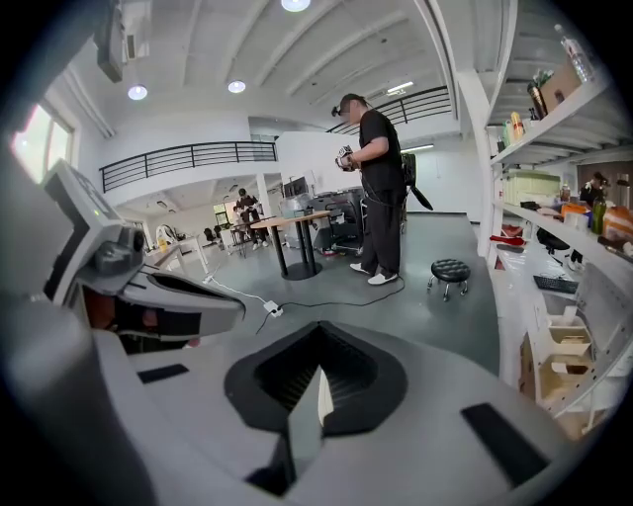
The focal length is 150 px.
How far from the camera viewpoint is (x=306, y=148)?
149.55 inches

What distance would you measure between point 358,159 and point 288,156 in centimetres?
437.2

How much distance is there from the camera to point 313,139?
3544mm

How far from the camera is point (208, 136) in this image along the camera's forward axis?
3.795 metres

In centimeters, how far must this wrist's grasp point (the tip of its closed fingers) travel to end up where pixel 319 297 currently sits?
130.0

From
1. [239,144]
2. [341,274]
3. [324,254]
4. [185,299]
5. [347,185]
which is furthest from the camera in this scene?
[239,144]

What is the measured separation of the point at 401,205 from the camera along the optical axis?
106.5 centimetres

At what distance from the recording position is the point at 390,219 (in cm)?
111.9

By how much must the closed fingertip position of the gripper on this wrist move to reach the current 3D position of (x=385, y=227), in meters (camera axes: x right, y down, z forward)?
(0.559, -0.228, 1.038)

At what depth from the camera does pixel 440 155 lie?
3.555 m

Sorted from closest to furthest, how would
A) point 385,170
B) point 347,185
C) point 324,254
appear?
point 385,170
point 324,254
point 347,185

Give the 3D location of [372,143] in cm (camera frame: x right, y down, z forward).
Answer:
(37.2, -70.8, 85.2)

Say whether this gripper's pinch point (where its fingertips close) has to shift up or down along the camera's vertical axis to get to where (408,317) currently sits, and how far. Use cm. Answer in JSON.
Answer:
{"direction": "down", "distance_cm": 43.4}

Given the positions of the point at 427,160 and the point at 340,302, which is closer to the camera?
the point at 340,302

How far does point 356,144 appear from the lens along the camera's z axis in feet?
9.349

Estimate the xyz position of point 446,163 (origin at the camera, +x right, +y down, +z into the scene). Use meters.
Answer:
(4.150, -2.752, 3.518)

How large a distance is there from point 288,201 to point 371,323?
2.567m

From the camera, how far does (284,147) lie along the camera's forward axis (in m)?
4.421

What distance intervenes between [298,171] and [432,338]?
480.4cm

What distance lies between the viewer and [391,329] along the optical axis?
2.835 ft

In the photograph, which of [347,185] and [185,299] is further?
[347,185]

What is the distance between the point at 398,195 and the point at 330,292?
1.027m

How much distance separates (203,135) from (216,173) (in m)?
1.534

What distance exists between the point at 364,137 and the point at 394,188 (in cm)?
42.9

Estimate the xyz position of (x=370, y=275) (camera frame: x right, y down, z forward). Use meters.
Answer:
(0.579, 0.281, 1.560)

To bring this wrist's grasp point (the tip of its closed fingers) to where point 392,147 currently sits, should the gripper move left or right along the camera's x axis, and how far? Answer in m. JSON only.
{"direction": "right", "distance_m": 0.550}

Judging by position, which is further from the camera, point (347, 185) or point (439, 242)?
point (347, 185)
